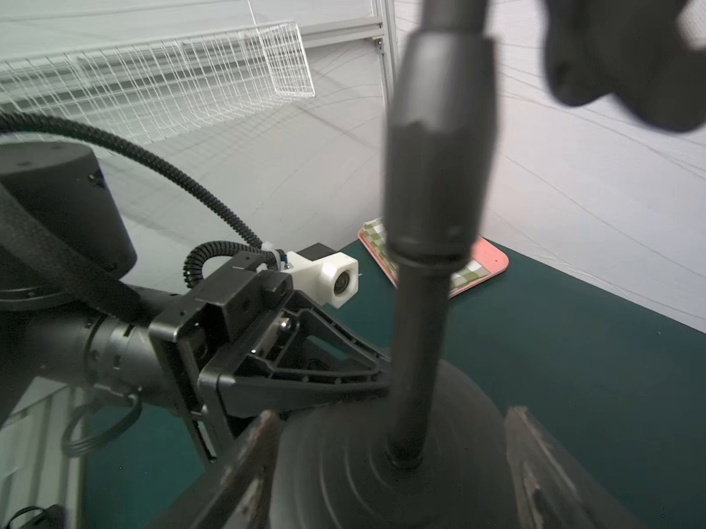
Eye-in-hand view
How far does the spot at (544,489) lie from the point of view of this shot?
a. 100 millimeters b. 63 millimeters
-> b
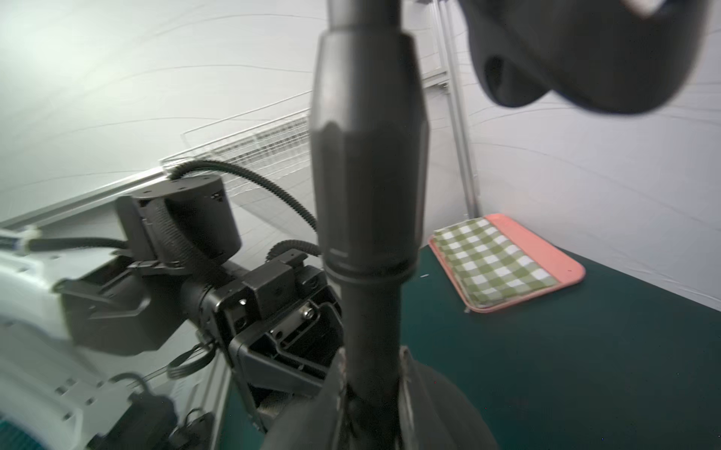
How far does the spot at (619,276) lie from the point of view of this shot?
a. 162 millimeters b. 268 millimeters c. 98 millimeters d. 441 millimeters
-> d
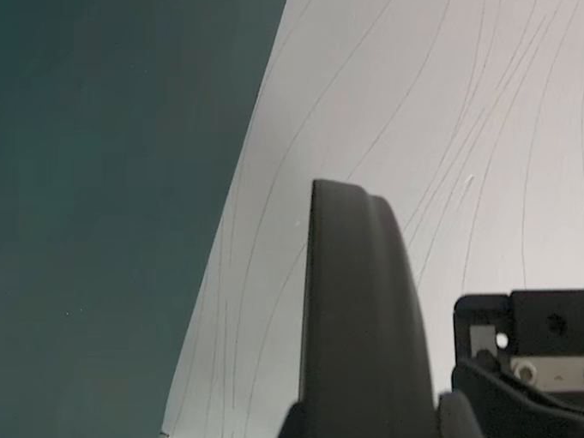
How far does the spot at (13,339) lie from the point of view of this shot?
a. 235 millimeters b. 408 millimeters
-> b
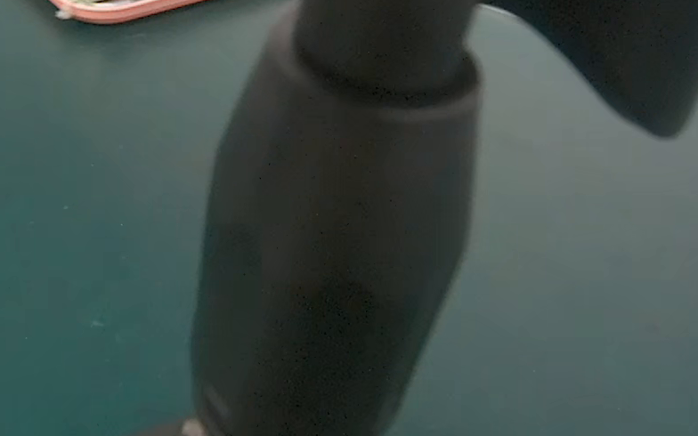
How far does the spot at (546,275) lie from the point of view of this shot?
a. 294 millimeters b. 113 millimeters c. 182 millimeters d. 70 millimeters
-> a
